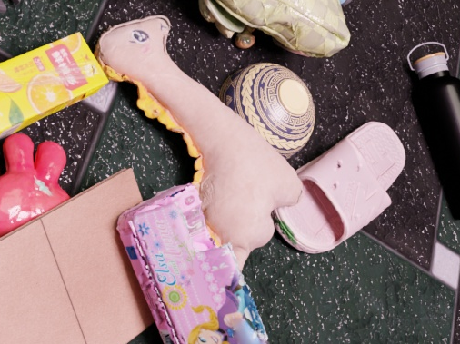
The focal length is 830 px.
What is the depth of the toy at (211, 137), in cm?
82.2
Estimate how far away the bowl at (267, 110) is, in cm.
90.4
